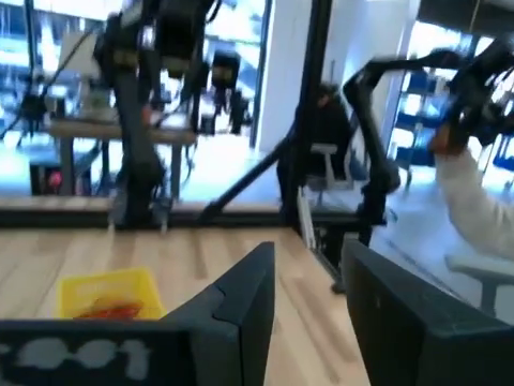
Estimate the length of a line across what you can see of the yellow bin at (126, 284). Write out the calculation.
Actual span ≈ 12.6 cm
Edge pixels: (58, 293), (157, 293)
Apparent span = 157 - 58 = 99 px
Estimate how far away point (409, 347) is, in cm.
6.5
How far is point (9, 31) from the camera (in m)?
3.41
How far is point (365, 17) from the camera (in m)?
4.18
